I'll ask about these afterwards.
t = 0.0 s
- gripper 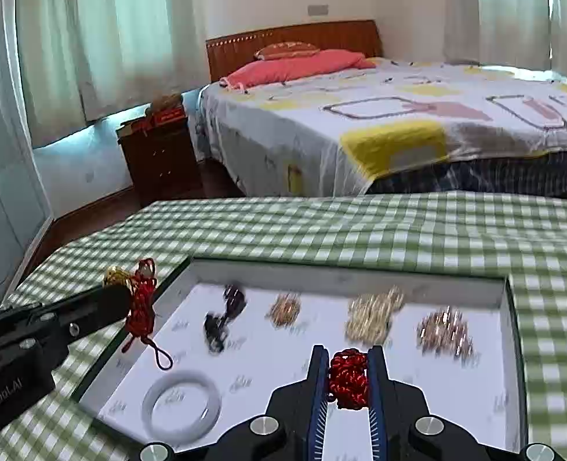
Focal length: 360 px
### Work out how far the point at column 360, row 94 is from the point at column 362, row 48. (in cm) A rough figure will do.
196 centimetres.

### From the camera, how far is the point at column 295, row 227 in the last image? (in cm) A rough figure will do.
48 centimetres.

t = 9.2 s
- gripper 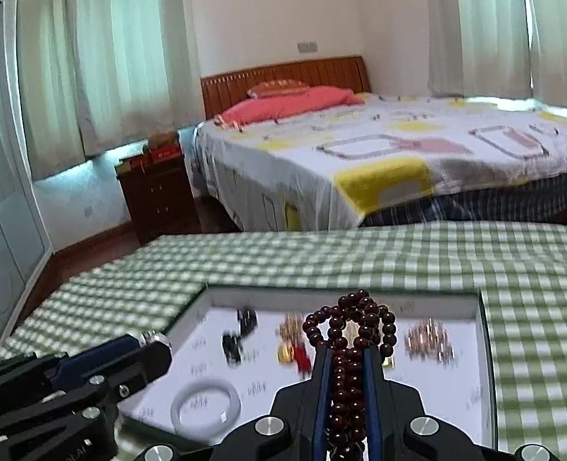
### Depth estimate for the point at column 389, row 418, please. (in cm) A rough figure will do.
8 centimetres.

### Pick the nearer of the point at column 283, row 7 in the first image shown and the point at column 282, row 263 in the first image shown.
The point at column 282, row 263 in the first image shown.

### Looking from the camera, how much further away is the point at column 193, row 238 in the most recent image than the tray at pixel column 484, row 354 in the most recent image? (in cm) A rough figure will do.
52 centimetres.

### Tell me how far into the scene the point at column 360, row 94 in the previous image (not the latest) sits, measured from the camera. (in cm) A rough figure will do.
97 centimetres.

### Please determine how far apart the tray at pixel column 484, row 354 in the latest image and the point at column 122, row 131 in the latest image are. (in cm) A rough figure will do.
254 centimetres.

